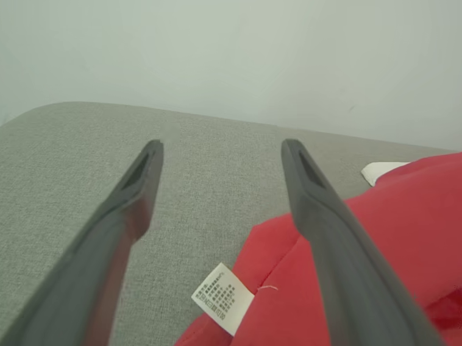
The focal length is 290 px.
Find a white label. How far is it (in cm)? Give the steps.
Pixel: (222, 297)
Opposite edges: (210, 316), (241, 283)
Span in the image = √((241 - 210)² + (316 - 283)²) = 45 px
Real span ≈ 2.7 cm
Depth = focal length × real span / span in the image = 290 × 2.7 / 45 = 17.4 cm
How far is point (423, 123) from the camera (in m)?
0.640
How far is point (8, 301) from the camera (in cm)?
18.8
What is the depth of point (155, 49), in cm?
59.2
